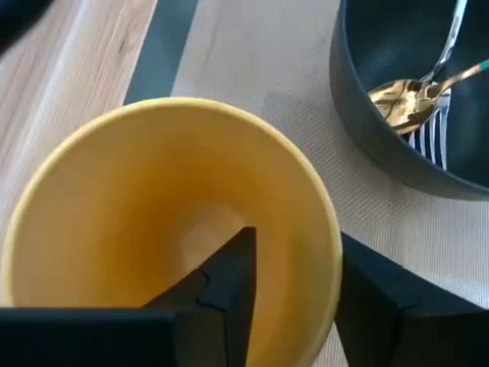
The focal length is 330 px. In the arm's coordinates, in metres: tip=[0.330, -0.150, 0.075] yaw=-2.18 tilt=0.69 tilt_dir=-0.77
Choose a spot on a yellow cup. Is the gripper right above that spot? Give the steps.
Yellow cup: pixel (172, 220)
Spot straight below the gripper: (291, 245)
Error right in the picture ≈ -0.046 m
Error up in the picture ≈ 0.017 m
Picture right, in the arm's axes = (cos(yaw), sin(yaw)) = (cos(-2.18), sin(-2.18)) = (-0.572, -0.820)
Picture up, in the arm's axes = (-sin(yaw), cos(yaw)) = (0.820, -0.572)
Move = error right × picture right + error up × picture up = -0.046 × (-0.572, -0.820) + 0.017 × (0.820, -0.572) = (0.040, 0.028) m
Goal = tip + move = (0.330, -0.150) + (0.040, 0.028) = (0.370, -0.122) m
Length of the move = √(0.040² + 0.028²) = 0.049 m
Lined up (within 0.02 m)? 0.049 ≥ 0.02, so no
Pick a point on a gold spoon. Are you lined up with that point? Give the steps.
Gold spoon: pixel (403, 102)
Spot straight below the gripper: (291, 245)
Error right in the picture ≈ 0.087 m
Error up in the picture ≈ 0.100 m
Picture right, in the arm's axes = (cos(yaw), sin(yaw)) = (cos(-2.18), sin(-2.18)) = (-0.572, -0.820)
Picture up, in the arm's axes = (-sin(yaw), cos(yaw)) = (0.820, -0.572)
Move = error right × picture right + error up × picture up = 0.087 × (-0.572, -0.820) + 0.100 × (0.820, -0.572) = (0.032, -0.129) m
Goal = tip + move = (0.330, -0.150) + (0.032, -0.129) = (0.362, -0.279) m
Length of the move = √(0.032² + (-0.129)²) = 0.133 m
Lined up (within 0.02 m)? 0.133 ≥ 0.02, so no
